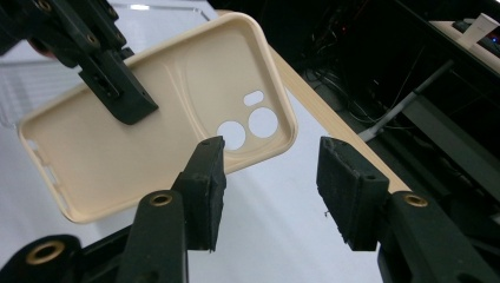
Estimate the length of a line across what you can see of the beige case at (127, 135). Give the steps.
True span ≈ 16.3 cm
Edges: (40, 172), (276, 74)
Span in pixels = √((276 - 40)² + (172 - 74)²) = 256 px
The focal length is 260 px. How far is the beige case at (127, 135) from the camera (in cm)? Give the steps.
Depth = focal length × true span / span in pixels = 260 × 16.3 / 256 = 16.6 cm
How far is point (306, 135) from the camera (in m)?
0.407
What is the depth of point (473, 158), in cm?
133.1
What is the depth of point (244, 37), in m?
0.149
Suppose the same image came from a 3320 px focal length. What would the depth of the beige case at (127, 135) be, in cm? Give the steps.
Depth = focal length × true span / span in pixels = 3320 × 16.3 / 256 = 211.4 cm
